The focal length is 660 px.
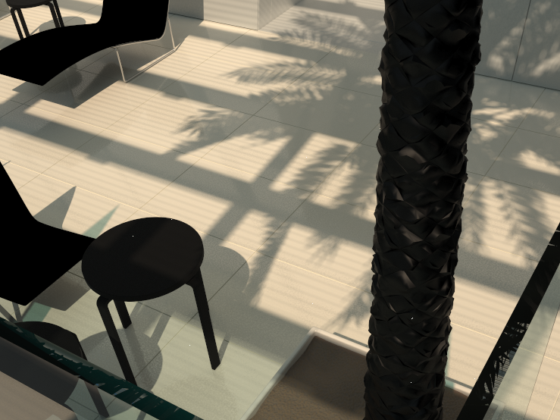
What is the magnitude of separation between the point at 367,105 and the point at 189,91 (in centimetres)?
182

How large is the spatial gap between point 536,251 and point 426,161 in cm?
319

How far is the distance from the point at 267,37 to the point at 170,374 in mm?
4869

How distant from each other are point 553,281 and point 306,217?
14.6 ft

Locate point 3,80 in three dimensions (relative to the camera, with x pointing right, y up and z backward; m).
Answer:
(-2.97, 1.36, -7.46)

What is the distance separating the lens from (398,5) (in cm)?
162

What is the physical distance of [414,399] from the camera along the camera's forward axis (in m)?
2.37

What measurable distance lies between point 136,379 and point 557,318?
2.67m

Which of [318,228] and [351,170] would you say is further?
[351,170]

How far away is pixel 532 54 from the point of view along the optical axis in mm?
6427

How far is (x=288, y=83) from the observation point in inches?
272

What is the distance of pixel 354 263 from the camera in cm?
468

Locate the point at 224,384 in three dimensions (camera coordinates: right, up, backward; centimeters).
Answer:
(-34, -105, -389)

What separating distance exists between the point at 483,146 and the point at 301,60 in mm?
2407

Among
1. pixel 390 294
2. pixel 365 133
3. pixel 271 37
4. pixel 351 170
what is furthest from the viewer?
pixel 271 37

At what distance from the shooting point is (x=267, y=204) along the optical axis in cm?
532

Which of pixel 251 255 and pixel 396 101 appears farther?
pixel 251 255

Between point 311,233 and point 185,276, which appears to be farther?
point 311,233

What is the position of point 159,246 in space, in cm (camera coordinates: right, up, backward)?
(-68, -21, -377)

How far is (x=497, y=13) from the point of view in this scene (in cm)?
649

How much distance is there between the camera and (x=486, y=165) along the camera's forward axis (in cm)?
551

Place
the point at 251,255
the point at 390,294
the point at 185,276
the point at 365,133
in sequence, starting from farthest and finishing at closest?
the point at 365,133
the point at 251,255
the point at 185,276
the point at 390,294

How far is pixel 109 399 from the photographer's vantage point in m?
0.61
